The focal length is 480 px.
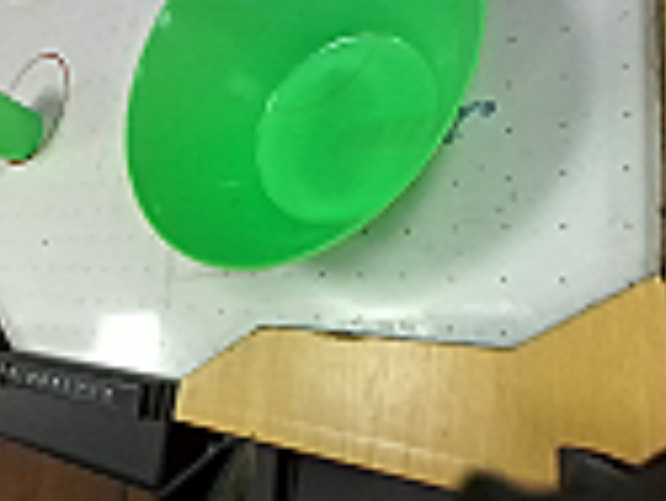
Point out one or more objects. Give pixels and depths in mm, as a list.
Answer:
- white dotted tabletop (540, 199): 214 mm

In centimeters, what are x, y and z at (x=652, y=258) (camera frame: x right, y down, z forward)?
(12.9, 0.3, 19.1)

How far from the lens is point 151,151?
292mm

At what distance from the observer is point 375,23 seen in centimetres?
28.6

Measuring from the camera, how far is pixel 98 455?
1.073ft

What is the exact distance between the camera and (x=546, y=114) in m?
0.221

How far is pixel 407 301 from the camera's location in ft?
0.808

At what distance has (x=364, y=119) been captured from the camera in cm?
28.0

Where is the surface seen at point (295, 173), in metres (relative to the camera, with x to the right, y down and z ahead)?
(-0.023, -0.048, 0.299)

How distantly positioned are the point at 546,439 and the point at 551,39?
18.0cm

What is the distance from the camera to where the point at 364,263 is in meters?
0.265

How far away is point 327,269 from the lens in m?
0.276

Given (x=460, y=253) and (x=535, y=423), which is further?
(x=460, y=253)

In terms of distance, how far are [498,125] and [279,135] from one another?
5.56 inches

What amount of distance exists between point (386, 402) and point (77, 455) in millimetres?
242

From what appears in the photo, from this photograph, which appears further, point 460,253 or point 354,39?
point 354,39

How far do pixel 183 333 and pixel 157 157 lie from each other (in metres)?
0.117

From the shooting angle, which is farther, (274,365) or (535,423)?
(274,365)
